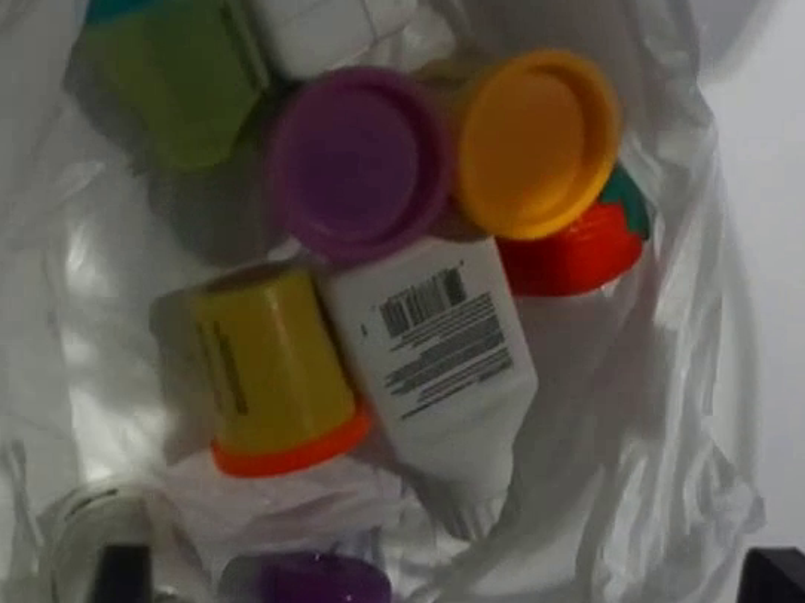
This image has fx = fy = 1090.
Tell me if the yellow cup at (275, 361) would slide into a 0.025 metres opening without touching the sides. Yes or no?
no
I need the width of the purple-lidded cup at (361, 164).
0.049 metres
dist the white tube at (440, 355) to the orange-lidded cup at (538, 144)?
0.071 metres
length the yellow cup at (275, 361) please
0.061 metres
